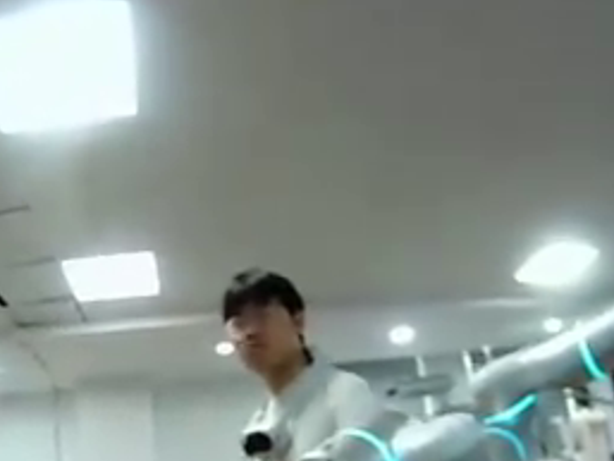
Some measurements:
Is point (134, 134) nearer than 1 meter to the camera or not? No.
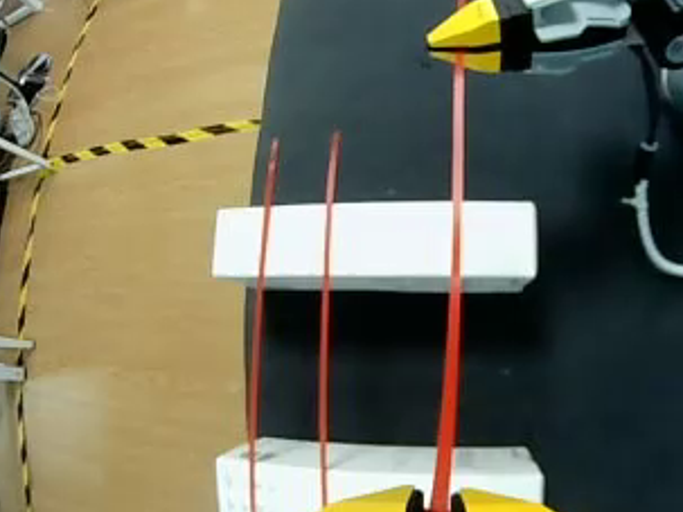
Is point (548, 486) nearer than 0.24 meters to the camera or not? No.
